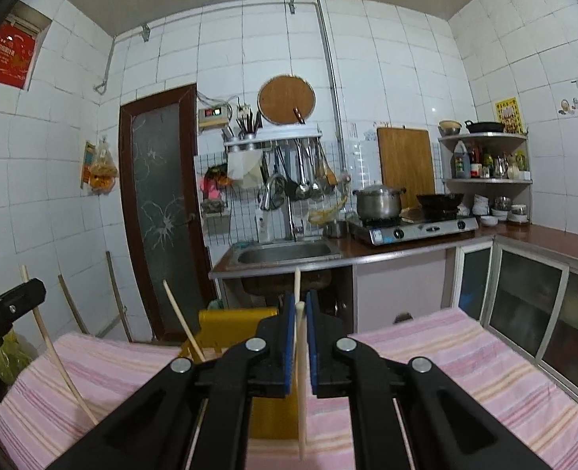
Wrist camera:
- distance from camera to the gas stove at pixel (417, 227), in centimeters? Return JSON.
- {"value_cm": 108.0}
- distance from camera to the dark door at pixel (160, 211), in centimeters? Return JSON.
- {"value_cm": 152.6}
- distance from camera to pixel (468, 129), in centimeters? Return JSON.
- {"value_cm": 128.2}
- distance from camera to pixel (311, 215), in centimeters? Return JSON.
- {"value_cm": 148.1}
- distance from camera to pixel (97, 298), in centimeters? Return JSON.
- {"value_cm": 131.6}
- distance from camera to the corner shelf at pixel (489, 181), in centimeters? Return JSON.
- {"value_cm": 119.0}
